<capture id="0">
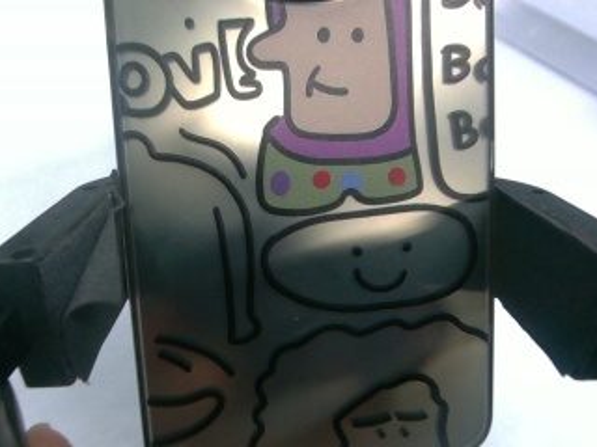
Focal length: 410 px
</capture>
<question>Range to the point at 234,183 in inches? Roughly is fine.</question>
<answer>roughly 3 in</answer>
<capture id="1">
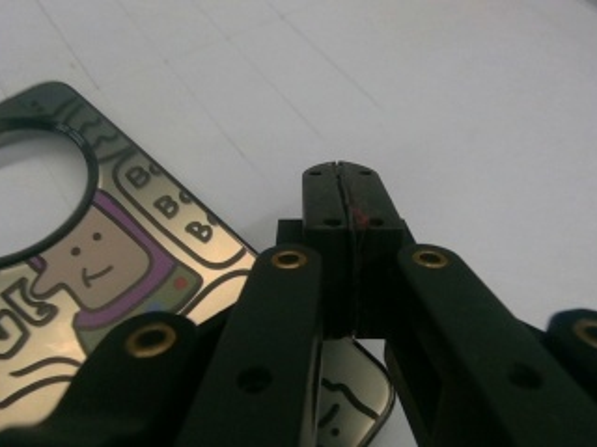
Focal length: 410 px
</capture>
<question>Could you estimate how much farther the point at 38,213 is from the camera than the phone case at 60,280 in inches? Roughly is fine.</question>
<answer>roughly 1 in</answer>
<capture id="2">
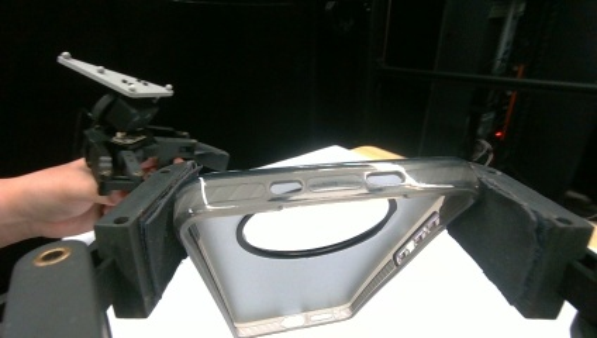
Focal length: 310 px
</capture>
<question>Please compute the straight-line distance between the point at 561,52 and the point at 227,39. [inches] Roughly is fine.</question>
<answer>roughly 65 in</answer>
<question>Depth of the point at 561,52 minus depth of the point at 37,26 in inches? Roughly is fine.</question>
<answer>roughly 29 in</answer>
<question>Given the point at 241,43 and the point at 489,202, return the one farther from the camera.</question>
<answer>the point at 241,43</answer>
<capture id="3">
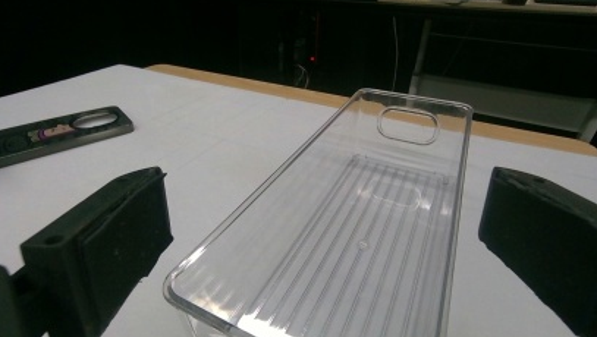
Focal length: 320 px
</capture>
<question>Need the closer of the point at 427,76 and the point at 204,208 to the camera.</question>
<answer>the point at 204,208</answer>
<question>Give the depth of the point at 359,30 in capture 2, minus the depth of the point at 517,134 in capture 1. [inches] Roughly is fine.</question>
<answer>52 in</answer>
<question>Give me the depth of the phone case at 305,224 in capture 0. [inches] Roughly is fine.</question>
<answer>roughly 3 in</answer>
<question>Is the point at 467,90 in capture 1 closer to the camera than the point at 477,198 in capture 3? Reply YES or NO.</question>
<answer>YES</answer>
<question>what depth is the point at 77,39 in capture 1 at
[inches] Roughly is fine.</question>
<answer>roughly 7 in</answer>
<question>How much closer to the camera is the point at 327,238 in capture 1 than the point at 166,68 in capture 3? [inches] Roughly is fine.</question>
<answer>25 in</answer>
